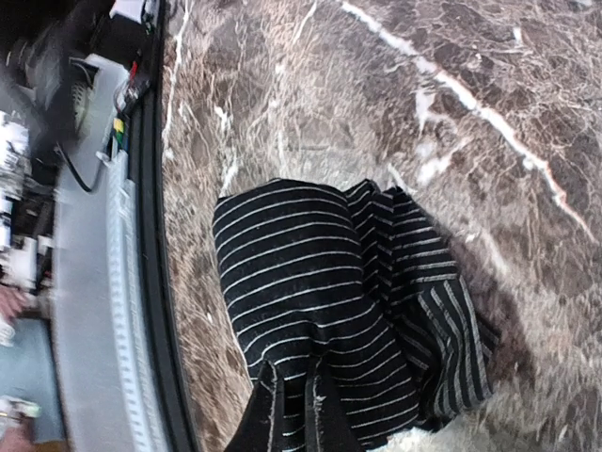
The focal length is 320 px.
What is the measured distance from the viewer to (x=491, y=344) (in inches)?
3.71

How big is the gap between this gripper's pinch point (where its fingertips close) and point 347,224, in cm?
5.6

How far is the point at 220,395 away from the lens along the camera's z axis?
179mm

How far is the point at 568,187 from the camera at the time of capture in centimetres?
8.4

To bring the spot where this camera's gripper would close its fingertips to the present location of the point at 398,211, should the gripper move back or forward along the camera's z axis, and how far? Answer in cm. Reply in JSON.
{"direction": "forward", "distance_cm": 2.6}

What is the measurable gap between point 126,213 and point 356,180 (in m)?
0.245

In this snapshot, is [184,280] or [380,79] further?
[184,280]

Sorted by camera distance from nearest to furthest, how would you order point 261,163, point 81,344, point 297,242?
point 297,242, point 261,163, point 81,344

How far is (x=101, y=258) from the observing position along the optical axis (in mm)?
334

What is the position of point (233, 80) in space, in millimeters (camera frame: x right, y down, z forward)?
(-42, -104, 214)

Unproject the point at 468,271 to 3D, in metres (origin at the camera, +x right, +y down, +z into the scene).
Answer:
(0.065, 0.017, 0.106)

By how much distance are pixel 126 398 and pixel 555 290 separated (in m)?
0.349

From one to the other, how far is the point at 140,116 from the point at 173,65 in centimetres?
7.0

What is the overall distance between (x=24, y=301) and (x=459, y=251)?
104.9cm

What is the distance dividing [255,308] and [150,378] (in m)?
0.210

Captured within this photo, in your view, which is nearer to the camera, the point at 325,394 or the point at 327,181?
the point at 325,394

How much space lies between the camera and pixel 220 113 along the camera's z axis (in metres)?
0.217

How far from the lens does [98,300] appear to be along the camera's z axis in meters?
0.330

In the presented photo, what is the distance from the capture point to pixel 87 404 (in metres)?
0.358

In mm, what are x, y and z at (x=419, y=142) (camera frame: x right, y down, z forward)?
(53, -35, 124)

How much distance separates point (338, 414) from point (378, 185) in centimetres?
9.6

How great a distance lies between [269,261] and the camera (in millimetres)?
94

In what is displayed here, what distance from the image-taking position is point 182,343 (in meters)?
0.210

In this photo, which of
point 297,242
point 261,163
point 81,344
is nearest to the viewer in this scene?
point 297,242

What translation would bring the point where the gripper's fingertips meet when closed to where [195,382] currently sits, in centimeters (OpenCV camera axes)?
(-6.7, 5.6, 10.4)

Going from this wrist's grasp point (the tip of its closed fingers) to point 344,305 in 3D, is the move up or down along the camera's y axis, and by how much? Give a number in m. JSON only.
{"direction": "up", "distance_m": 0.029}

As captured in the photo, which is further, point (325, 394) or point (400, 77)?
point (400, 77)
